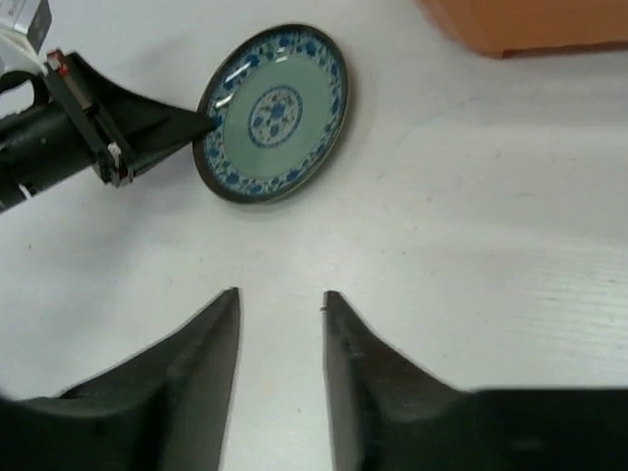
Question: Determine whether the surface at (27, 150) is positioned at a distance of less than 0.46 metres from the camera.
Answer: yes

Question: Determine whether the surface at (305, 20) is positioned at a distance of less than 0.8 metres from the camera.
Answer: yes

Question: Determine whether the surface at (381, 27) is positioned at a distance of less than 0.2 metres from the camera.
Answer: no

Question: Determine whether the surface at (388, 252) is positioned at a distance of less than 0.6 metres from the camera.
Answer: yes

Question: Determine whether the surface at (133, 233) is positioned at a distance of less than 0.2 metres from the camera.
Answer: no

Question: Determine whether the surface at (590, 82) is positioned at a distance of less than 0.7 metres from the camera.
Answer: yes

